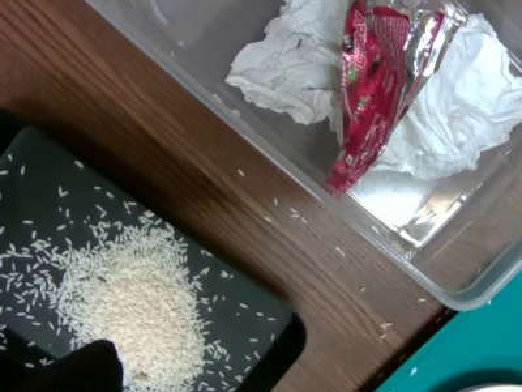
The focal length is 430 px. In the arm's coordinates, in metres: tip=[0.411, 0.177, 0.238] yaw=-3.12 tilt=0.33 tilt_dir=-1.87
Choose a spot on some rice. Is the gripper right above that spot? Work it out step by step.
Rice: pixel (129, 303)
Spot straight below the gripper: (291, 212)
Offset right in the picture ≈ -0.127 m
Offset up in the picture ≈ -0.071 m
Picture right, in the arm's axes = (cos(yaw), sin(yaw)) = (cos(-3.12), sin(-3.12)) = (-1.000, -0.022)
Picture up, in the arm's axes = (-sin(yaw), cos(yaw)) = (0.022, -1.000)
Move = offset right * picture right + offset up * picture up = -0.127 * (-1.000, -0.022) + (-0.071) * (0.022, -1.000) = (0.125, 0.074) m
Goal = tip + move = (0.411, 0.177) + (0.125, 0.074) = (0.536, 0.251) m
Distance to move = sqrt(0.125^2 + 0.074^2) = 0.145 m
Lined up (within 0.02 m)? 0.145 >= 0.02, so no
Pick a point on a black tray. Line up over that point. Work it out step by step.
Black tray: pixel (253, 324)
Spot straight below the gripper: (291, 212)
Offset right in the picture ≈ -0.030 m
Offset up in the picture ≈ -0.091 m
Picture right, in the arm's axes = (cos(yaw), sin(yaw)) = (cos(-3.12), sin(-3.12)) = (-1.000, -0.022)
Picture up, in the arm's axes = (-sin(yaw), cos(yaw)) = (0.022, -1.000)
Move = offset right * picture right + offset up * picture up = -0.030 * (-1.000, -0.022) + (-0.091) * (0.022, -1.000) = (0.028, 0.092) m
Goal = tip + move = (0.411, 0.177) + (0.028, 0.092) = (0.439, 0.269) m
Distance to move = sqrt(0.028^2 + 0.092^2) = 0.096 m
Lined up before moving (within 0.02 m)? 0.096 >= 0.02, so no
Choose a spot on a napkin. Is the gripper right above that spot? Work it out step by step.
Napkin: pixel (467, 122)
Spot straight below the gripper: (291, 212)
Offset right in the picture ≈ 0.128 m
Offset up in the picture ≈ 0.070 m
Picture right, in the arm's axes = (cos(yaw), sin(yaw)) = (cos(-3.12), sin(-3.12)) = (-1.000, -0.022)
Picture up, in the arm's axes = (-sin(yaw), cos(yaw)) = (0.022, -1.000)
Move = offset right * picture right + offset up * picture up = 0.128 * (-1.000, -0.022) + 0.070 * (0.022, -1.000) = (-0.126, -0.073) m
Goal = tip + move = (0.411, 0.177) + (-0.126, -0.073) = (0.285, 0.104) m
Distance to move = sqrt((-0.126)^2 + (-0.073)^2) = 0.146 m
Lined up (within 0.02 m)? 0.146 >= 0.02, so no
